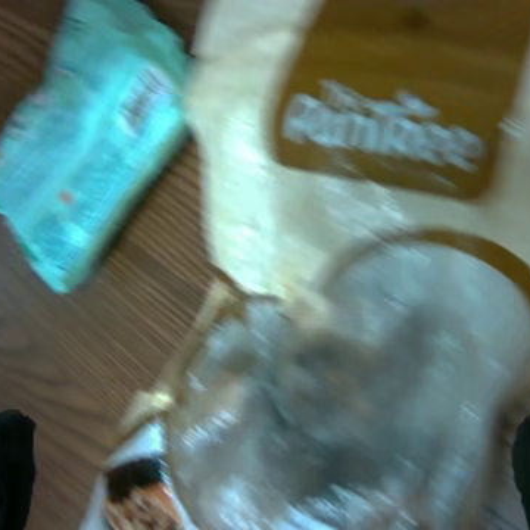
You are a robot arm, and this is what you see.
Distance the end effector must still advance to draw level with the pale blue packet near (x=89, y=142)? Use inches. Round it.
5
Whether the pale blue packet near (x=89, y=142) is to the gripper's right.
nope
